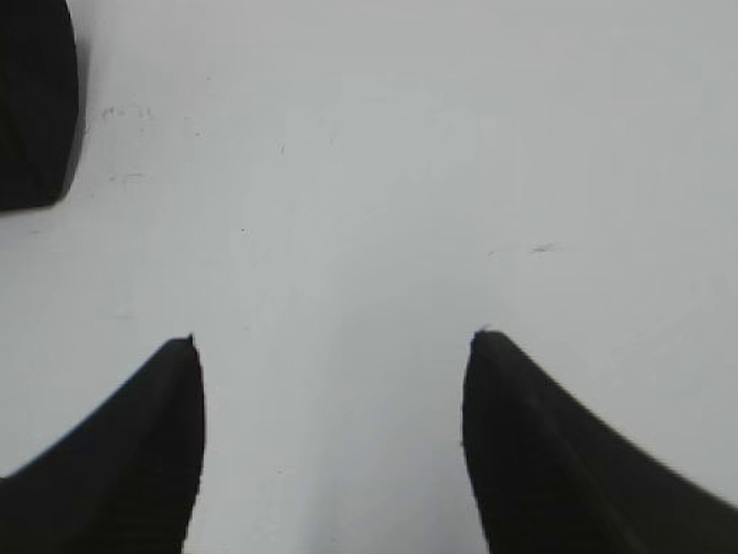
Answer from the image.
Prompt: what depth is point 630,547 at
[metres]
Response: 0.065 metres

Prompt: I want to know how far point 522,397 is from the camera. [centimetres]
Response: 9.6 centimetres

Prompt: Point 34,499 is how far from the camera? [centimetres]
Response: 7.3 centimetres

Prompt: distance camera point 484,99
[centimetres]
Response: 44.3 centimetres

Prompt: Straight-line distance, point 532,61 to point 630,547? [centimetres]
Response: 44.0 centimetres

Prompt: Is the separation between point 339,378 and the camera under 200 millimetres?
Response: no

